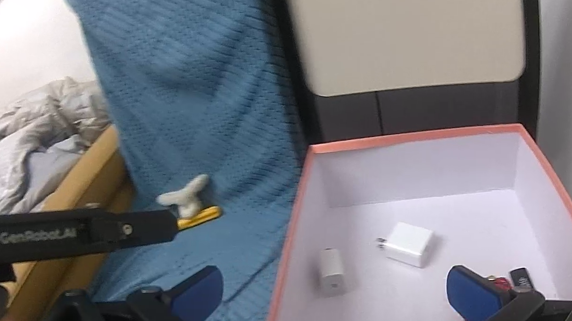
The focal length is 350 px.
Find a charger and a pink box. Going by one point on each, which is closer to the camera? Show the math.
Charger: at (409, 244), depth ≈ 43.0 cm
Pink box: at (543, 207), depth ≈ 38.6 cm
Comparison: 38.6 < 43.0
Answer: pink box
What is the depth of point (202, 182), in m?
0.577
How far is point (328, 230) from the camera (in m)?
0.517
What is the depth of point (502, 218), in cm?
46.4
